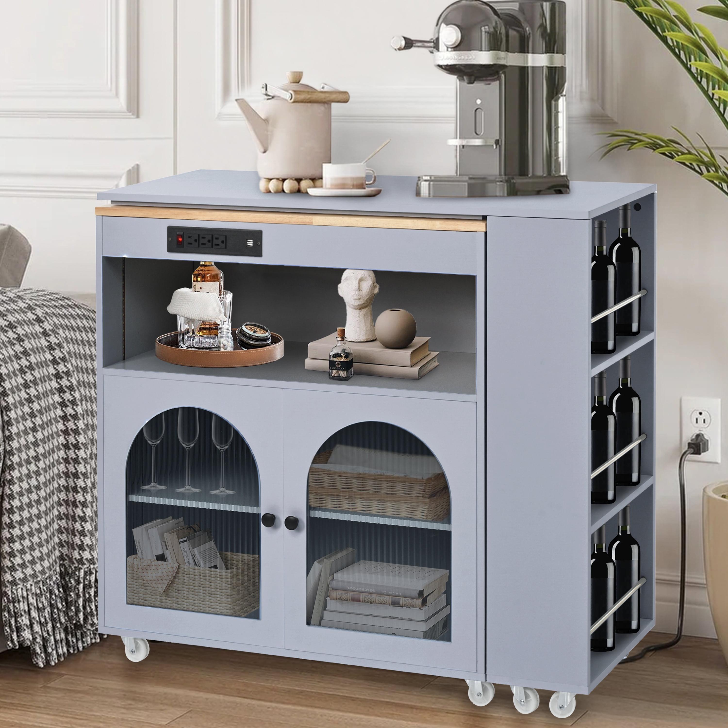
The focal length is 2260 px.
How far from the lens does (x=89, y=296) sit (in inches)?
189

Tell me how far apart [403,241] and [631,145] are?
2.55 feet

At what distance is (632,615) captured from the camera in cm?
408

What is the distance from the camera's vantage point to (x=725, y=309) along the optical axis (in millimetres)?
4298

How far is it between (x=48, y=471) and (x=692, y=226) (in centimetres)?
129

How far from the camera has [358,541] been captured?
3.81 meters

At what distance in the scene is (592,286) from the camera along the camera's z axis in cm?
369

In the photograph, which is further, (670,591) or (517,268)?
(670,591)

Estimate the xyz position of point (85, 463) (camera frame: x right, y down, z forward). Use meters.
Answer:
(-0.52, 0.19, 4.23)

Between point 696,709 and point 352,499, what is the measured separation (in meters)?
0.69

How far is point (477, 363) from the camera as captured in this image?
354 centimetres

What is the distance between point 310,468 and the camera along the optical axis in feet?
12.4

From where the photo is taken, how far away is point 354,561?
3826 millimetres

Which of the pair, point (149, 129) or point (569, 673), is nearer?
point (569, 673)

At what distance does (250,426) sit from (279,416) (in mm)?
67

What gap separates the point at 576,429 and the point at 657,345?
3.25ft

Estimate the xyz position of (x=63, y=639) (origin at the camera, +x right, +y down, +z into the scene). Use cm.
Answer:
(-55, 51, 418)

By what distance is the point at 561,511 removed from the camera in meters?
3.51

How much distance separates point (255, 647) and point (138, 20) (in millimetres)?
1576

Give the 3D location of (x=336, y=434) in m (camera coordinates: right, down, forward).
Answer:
(-0.05, 0.12, 3.74)

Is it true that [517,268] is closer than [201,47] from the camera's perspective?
Yes
